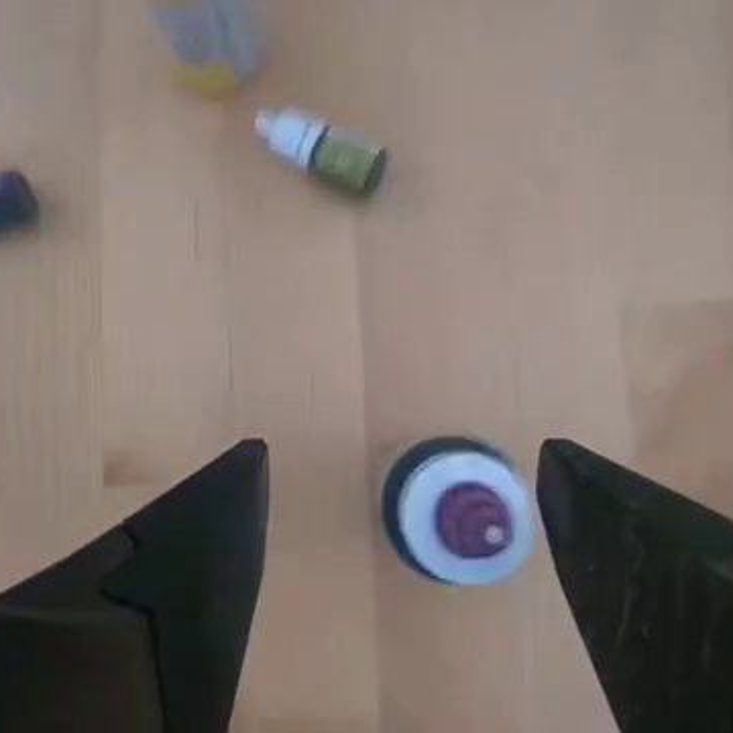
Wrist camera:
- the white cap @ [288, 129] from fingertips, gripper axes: 3 cm to the left, 5 cm up, 15 cm forward
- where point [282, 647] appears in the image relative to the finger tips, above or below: below
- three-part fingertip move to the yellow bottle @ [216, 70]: 5 cm to the left, 7 cm up, 16 cm forward
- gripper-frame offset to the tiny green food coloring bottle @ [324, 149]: 1 cm to the left, 4 cm up, 15 cm forward
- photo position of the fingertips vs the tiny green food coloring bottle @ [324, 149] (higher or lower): lower
